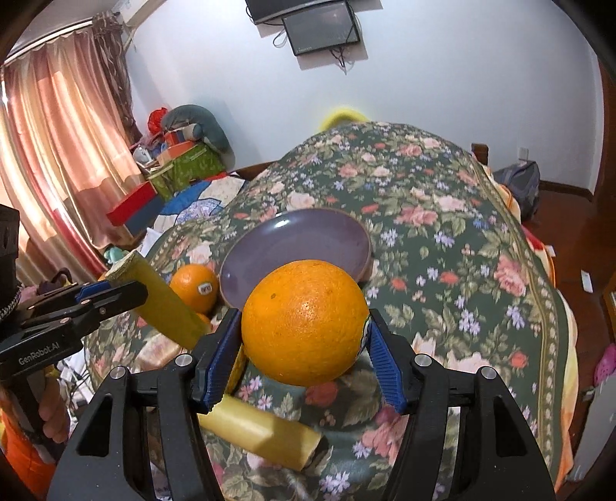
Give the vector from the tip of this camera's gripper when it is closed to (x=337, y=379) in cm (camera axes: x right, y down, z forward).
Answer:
(2.9, 6.7, 4.9)

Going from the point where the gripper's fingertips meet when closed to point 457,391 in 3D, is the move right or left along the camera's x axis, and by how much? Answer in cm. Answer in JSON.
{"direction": "right", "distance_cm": 5.0}

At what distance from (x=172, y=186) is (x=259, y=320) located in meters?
1.777

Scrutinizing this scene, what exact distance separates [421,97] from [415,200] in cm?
121.1

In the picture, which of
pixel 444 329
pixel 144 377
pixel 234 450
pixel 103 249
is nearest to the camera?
pixel 144 377

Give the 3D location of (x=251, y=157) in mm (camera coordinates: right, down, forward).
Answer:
(-389, -765, 1712)

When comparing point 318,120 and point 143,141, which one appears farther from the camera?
point 143,141

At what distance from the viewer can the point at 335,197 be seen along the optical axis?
0.428 metres

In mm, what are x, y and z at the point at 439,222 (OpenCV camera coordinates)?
(190, -46, 287)

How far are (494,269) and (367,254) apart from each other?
168 millimetres

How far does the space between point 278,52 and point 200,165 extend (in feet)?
3.161

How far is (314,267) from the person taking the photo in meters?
0.106

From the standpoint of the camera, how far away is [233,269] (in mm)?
316

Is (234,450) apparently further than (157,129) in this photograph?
No

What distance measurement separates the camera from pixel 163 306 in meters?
0.165

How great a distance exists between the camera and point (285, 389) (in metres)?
0.183

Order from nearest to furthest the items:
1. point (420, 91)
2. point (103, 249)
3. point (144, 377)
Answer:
point (144, 377), point (420, 91), point (103, 249)

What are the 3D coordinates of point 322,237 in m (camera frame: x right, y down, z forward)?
(0.028, -0.025, 0.324)

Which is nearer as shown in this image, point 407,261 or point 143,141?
point 407,261

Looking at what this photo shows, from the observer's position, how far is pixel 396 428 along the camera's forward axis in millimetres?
135

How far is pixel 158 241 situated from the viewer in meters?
0.500

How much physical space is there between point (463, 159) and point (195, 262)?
1.977 ft

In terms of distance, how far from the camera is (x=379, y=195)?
0.388 meters

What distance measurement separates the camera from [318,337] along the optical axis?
0.086 meters

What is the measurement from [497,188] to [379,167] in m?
0.288

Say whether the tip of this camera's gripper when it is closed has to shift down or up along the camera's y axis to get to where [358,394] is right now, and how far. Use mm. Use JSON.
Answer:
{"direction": "down", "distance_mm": 74}

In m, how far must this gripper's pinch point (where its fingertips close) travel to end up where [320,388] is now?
0.089
